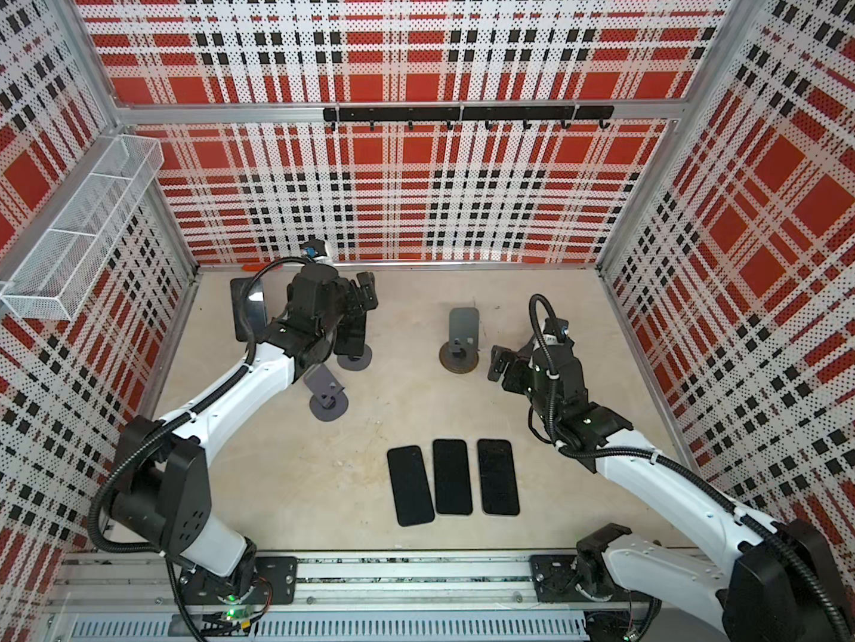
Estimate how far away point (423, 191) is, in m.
1.11
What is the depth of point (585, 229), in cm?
119.0
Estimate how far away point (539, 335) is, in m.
0.61
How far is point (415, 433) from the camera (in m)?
0.92
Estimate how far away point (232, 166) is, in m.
1.03
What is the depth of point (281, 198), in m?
1.12
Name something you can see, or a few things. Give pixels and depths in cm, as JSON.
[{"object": "black phone", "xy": [451, 458], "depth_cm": 87.7}, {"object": "black hook rail", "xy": [410, 114], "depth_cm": 89.7}, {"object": "white wire mesh basket", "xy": [128, 165], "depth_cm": 91.2}, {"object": "brown base phone stand", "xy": [460, 354], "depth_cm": 103.0}]
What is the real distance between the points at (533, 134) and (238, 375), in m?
0.83
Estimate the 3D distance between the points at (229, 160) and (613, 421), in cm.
93.8
